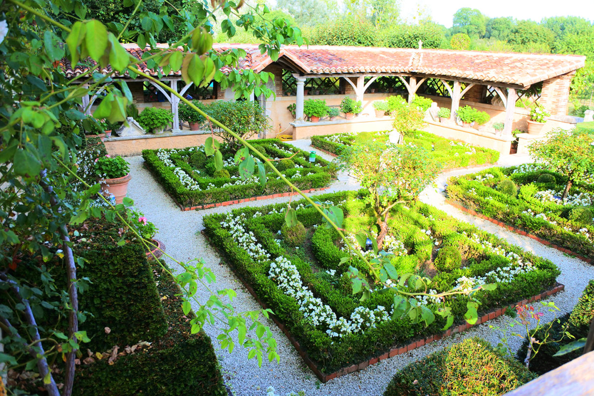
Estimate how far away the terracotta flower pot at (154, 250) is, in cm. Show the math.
Endpoints: (152, 238), (152, 259)
True size ≈ 28.2 cm
Apparent size = 259 − 238 = 21 px
Focal length ≈ 440 px
Distance from the camera = focal length × true size / apparent size = 440 × 28.2 / 21 = 590.9 cm
